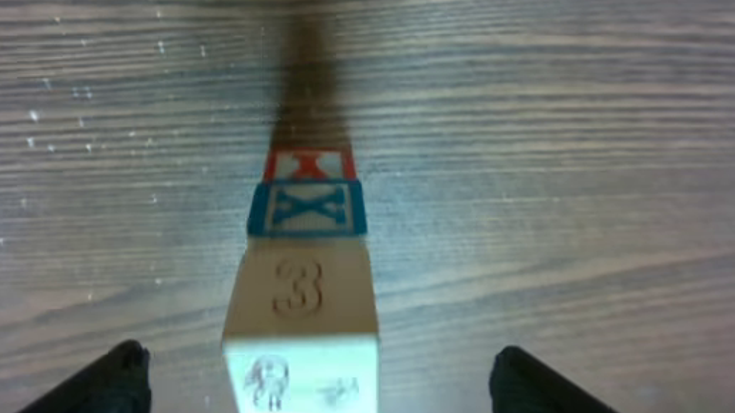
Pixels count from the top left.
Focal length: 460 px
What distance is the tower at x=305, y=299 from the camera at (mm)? ~99 millimeters
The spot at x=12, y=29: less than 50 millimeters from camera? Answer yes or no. no
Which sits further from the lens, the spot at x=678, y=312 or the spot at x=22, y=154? the spot at x=678, y=312
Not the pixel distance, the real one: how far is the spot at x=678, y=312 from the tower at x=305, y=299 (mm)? ~204 millimeters
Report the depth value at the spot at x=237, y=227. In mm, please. ~181 millimeters
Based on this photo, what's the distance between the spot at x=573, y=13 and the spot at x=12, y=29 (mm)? ~175 millimeters
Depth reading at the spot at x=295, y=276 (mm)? ~104 millimeters
